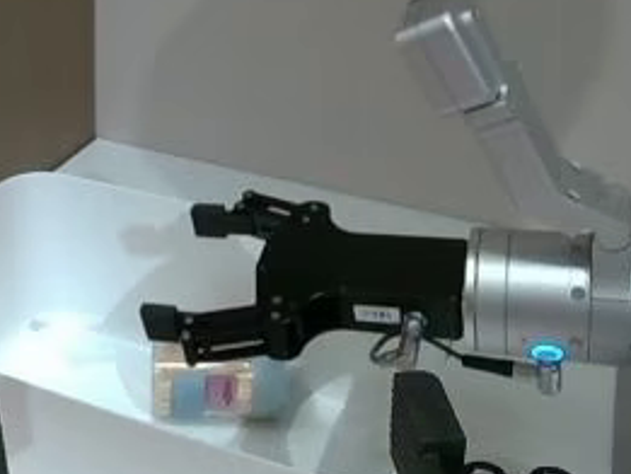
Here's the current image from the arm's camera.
Tell which is farther away: the surface at x=35, y=264 or the surface at x=182, y=73. Answer in JSON.
=> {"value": "surface at x=182, y=73"}
Which is nearer to the camera, would you say: the surface at x=3, y=76 or the surface at x=598, y=310? Answer in JSON.
=> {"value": "surface at x=598, y=310"}
The surface at x=470, y=194 or the surface at x=228, y=315, farther from camera? Answer in JSON.
=> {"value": "surface at x=470, y=194"}
